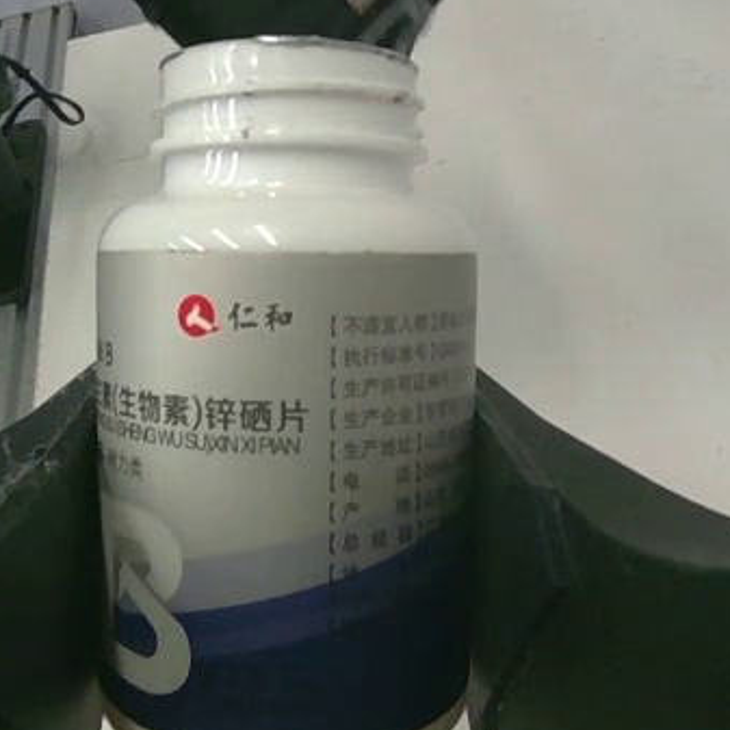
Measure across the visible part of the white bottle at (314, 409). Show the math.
Real size ≈ 4.6 cm
Endpoints: (100, 409), (471, 409)
Apparent size = 471 - 100 = 371 px
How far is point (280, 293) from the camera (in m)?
0.091
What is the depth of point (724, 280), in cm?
45.9
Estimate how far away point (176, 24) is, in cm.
28.5
